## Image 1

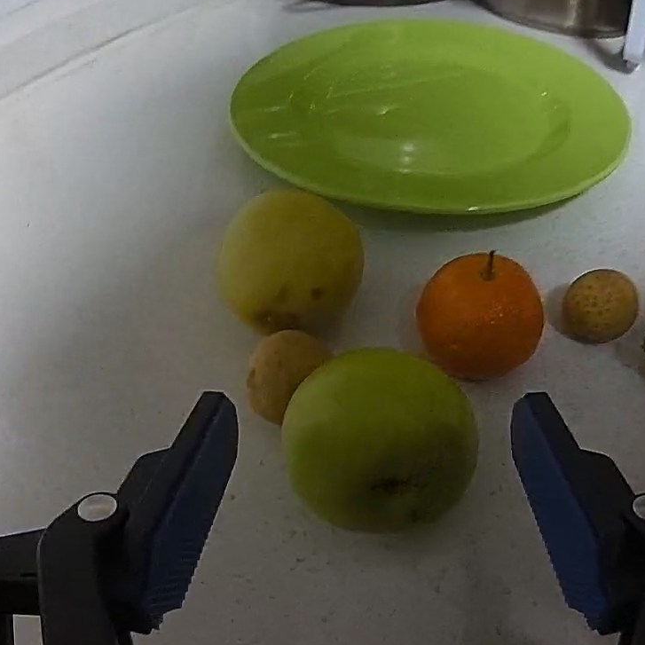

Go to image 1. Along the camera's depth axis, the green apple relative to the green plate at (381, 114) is closer.
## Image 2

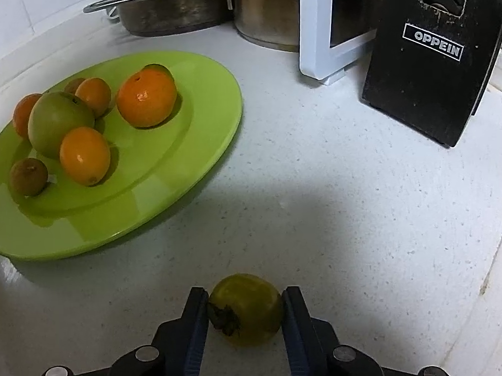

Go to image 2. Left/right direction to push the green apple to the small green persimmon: right.
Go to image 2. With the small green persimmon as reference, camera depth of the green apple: farther.
